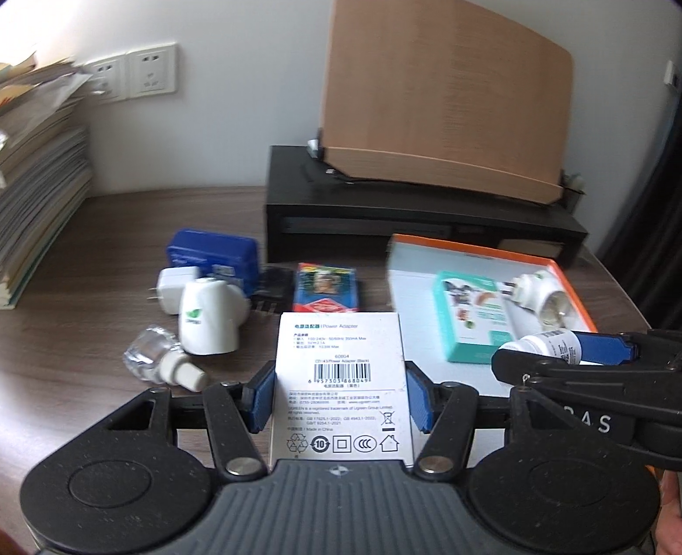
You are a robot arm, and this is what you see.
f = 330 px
Operator: What's the distance to point x=316, y=190 from the camera position in cm?
Robot: approximately 35.6 cm
Operator: distance camera point x=308, y=219
Measure in cm.
Robot: approximately 40.8 cm
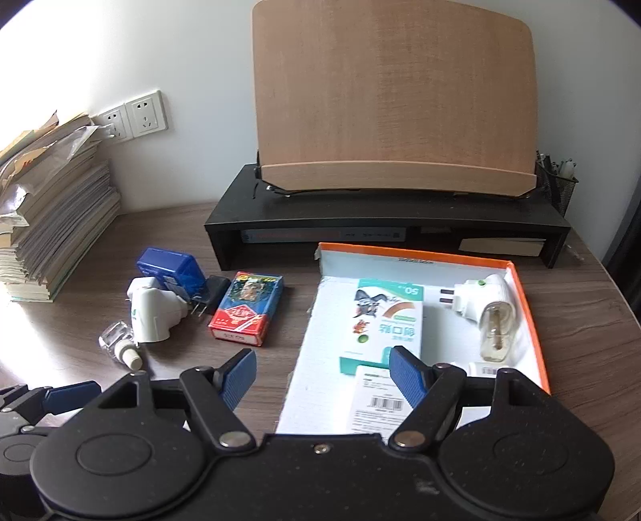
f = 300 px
Operator: What's the distance to point x=377, y=370 from the camera position in cm?
Robot: approximately 24.0 cm
Operator: distance camera point x=360, y=32
Measure in cm.
Robot: approximately 27.1 cm
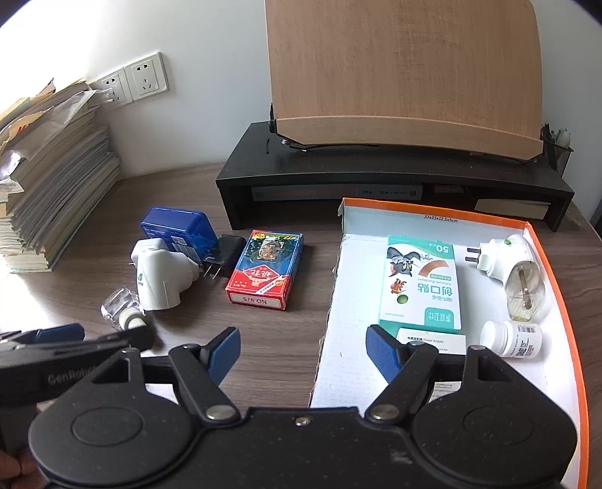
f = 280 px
Operator: What's the distance to point x=487, y=237 from the camera position in cm?
Robot: approximately 27.3 cm
Operator: distance camera point x=466, y=323
Measure in cm.
Robot: approximately 22.8 cm
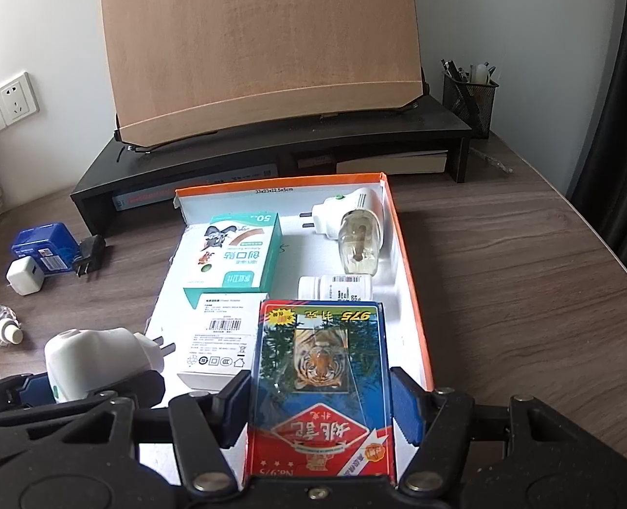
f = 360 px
Operator: What's the distance to point x=126, y=132 from the camera position in cm?
Robot: approximately 39.4 cm
Operator: distance camera point x=611, y=440
Measure in cm.
Robot: approximately 17.8 cm
